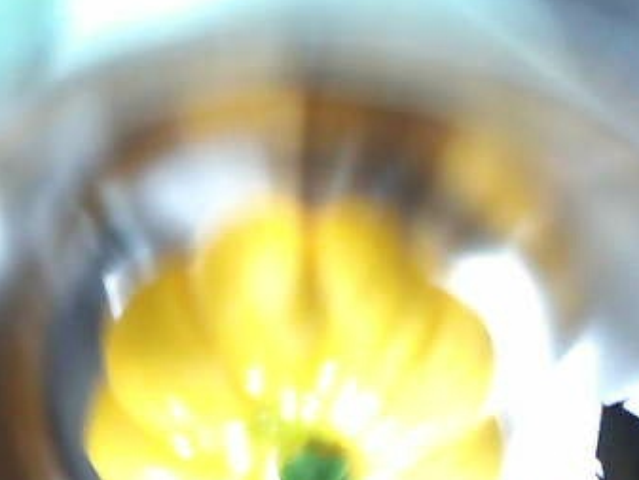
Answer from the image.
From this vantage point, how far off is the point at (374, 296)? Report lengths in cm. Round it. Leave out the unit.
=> 14
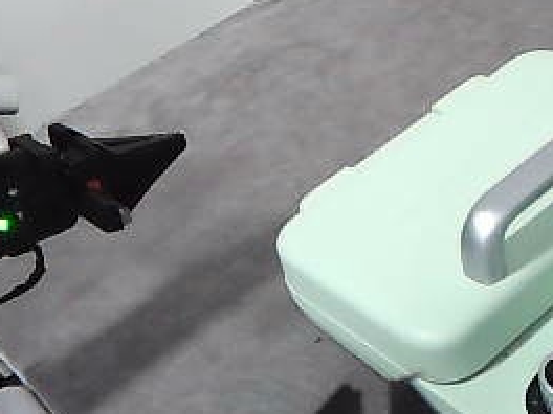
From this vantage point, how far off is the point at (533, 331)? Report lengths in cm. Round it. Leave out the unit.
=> 50
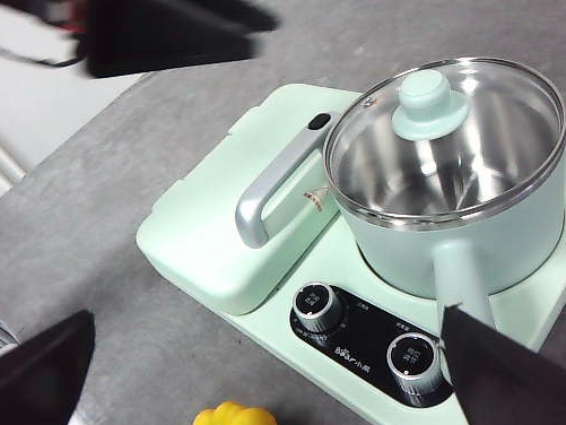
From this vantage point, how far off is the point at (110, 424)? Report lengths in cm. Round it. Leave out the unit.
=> 47
